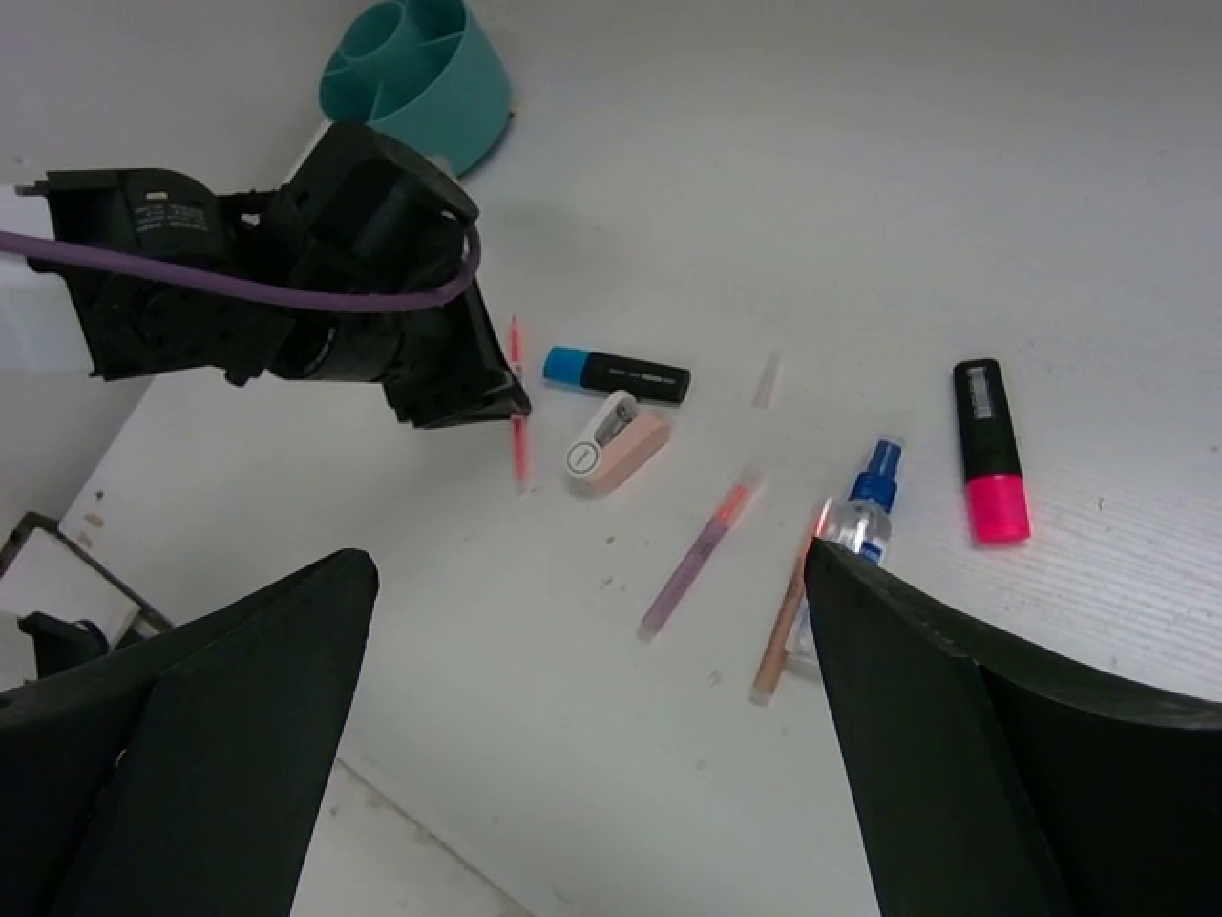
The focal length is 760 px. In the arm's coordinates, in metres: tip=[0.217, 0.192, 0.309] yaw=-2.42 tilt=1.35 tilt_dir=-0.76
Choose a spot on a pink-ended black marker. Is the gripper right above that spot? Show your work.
Pink-ended black marker: at (999, 516)
Going straight down, the gripper lands at: (813, 728)
Offset right in the image ≈ 0.109 m
Offset up in the image ≈ 0.095 m
Image right, in the arm's axes = (cos(yaw), sin(yaw)) = (cos(-2.42), sin(-2.42)) = (-0.751, -0.661)
Image up, in the arm's axes = (-sin(yaw), cos(yaw)) = (0.661, -0.751)
Move = offset right · image right + offset up · image up = 0.109 · (-0.751, -0.661) + 0.095 · (0.661, -0.751) = (-0.019, -0.143) m
Goal = tip + move = (0.217, 0.192) + (-0.019, -0.143) = (0.198, 0.049) m
Length of the move = √((-0.019)² + (-0.143)²) = 0.144 m
Lined up (within 0.02 m)? 0.144 ≥ 0.02, so no
